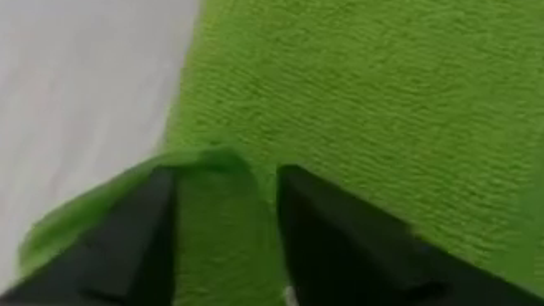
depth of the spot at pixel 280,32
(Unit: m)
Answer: 0.124
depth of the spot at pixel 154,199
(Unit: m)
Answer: 0.087
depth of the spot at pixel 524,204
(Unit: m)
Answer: 0.115
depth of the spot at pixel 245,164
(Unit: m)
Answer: 0.116
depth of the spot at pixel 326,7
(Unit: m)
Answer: 0.126
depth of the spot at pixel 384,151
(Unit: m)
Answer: 0.117
